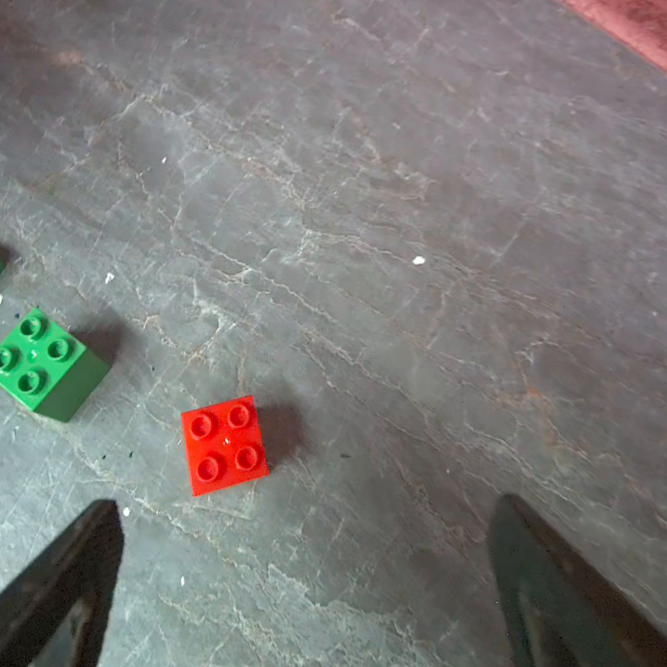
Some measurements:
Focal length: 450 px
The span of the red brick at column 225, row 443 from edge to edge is 1.3 inches.
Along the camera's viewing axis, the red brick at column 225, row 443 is 7.5 inches out.
